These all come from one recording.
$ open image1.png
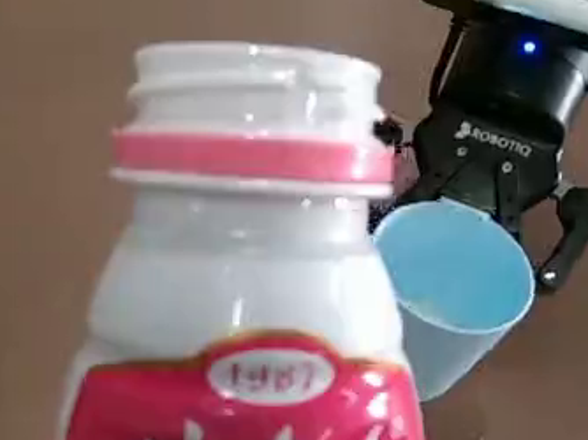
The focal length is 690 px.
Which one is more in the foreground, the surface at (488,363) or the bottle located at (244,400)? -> bottle located at (244,400)
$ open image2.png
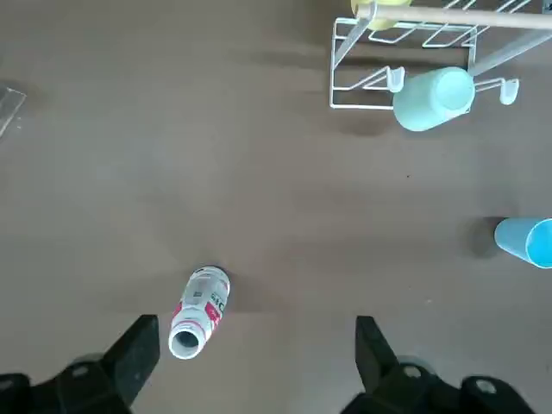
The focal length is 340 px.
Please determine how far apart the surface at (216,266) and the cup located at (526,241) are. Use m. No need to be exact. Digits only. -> 0.48
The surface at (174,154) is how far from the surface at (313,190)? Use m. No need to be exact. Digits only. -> 0.23
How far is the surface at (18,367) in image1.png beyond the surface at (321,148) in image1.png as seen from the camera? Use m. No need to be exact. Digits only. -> 0.24
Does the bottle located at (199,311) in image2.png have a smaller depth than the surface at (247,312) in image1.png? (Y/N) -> N.
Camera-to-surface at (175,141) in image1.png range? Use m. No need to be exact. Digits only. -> 0.08
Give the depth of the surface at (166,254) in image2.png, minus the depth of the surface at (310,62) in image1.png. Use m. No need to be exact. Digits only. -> 0.46
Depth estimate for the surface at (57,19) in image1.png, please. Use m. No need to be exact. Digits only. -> 0.53
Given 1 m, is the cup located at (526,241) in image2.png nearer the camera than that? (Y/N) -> Y.
